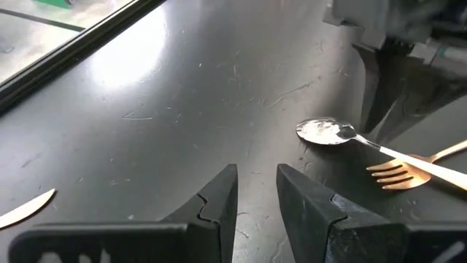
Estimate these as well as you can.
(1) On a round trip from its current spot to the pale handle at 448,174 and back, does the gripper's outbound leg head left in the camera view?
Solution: No
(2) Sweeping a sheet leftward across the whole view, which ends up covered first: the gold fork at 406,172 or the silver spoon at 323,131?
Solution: The gold fork
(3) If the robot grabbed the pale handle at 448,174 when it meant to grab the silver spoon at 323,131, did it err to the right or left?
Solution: Right
